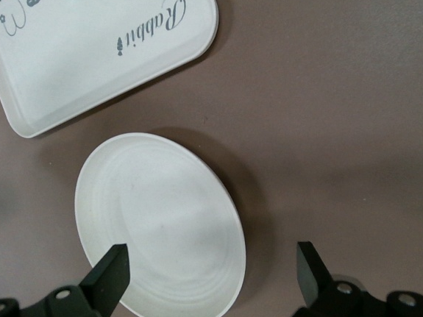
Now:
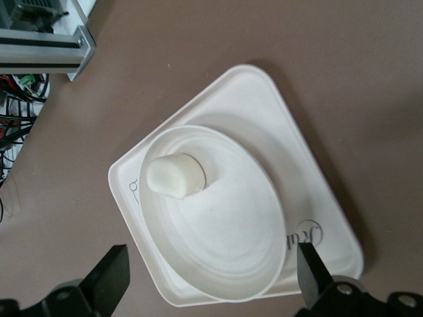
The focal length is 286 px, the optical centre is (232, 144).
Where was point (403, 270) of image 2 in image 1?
[254, 34]
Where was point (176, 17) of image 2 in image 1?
out of view
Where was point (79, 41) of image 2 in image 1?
out of view
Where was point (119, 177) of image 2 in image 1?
out of view
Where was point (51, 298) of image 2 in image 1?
on the gripper
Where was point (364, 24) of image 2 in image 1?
out of view
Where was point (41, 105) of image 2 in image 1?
out of view
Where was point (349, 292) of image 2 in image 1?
on the gripper
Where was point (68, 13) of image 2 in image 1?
out of view
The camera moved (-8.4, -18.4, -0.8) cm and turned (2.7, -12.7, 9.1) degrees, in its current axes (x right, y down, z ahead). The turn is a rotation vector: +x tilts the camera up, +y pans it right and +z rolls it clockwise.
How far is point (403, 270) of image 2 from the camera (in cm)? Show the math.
In image 1: (254, 34)
Lens distortion: small
Corrected for the turn = (254, 34) rotated by (-2.7, 12.7, -9.1) degrees = (301, 38)
Parallax in y = 38 - 270 = -232 px
Pixels from centre = 38 - 144 = -106 px
Depth = (focal length · move down - pixels from centre · move ahead) / parallax = (286 · (-18.4) - (-106) · (-0.8)) / (-232) = (-5262.4 - 84.8) / (-232) = -5347.2 / (-232) = 23.0 cm
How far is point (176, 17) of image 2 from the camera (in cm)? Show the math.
In image 1: out of view, so can't triangulate
Estimated depth ≈ 30.3 cm
